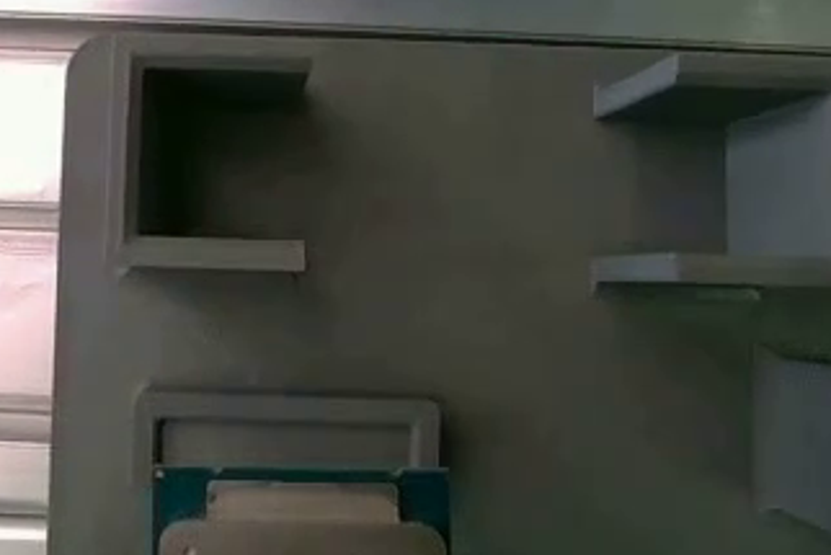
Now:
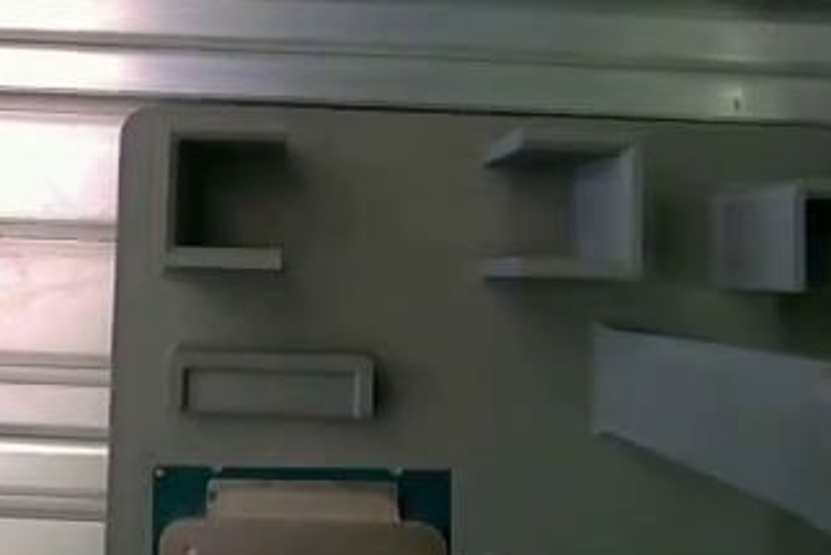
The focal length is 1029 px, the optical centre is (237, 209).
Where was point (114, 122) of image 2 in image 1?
[58, 58]
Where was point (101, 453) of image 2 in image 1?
[37, 535]
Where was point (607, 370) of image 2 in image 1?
[778, 421]
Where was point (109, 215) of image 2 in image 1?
[51, 193]
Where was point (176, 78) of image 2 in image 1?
out of view
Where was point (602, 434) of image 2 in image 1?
[769, 513]
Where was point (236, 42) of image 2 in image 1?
out of view
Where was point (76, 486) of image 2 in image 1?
out of view
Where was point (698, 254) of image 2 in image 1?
out of view
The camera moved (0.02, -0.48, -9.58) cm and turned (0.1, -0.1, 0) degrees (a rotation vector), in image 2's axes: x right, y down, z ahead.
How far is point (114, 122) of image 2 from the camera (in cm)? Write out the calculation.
In image 1: (58, 58)
Lens distortion: small
Corrected for the turn = (58, 58) rotated by (-0.1, 0.1, 0) degrees = (60, 60)
Parallax in y = 60 - 122 = -62 px
Pixels from centre = 60 - 209 = -149 px
Depth = (focal length · move down - pixels from centre · move ahead) / parallax = (1029 · (-0.48) - (-149) · (-9.58)) / (-62) = (-493.92 - 1427.42) / (-62) = -1921.34 / (-62) = 31.0 cm
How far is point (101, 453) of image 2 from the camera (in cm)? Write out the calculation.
In image 1: (37, 535)
Lens distortion: small
Corrected for the turn = (37, 535) rotated by (-0.1, 0.1, 0) degrees = (39, 537)
Parallax in y = 537 - 453 = 84 px
Pixels from centre = 537 - 209 = 328 px
Depth = (focal length · move down - pixels from centre · move ahead) / parallax = (1029 · (-0.48) - 328 · (-9.58)) / 84 = (-493.92 - (-3142.24)) / 84 = 2648.32 / 84 = 31.5 cm
